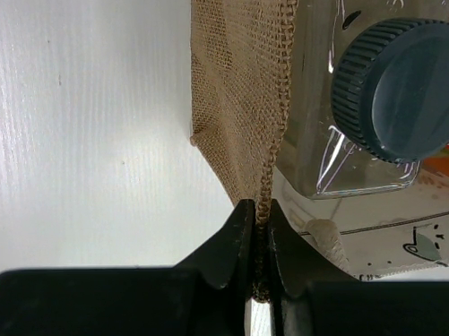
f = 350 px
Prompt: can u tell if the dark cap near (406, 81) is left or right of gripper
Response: Right.

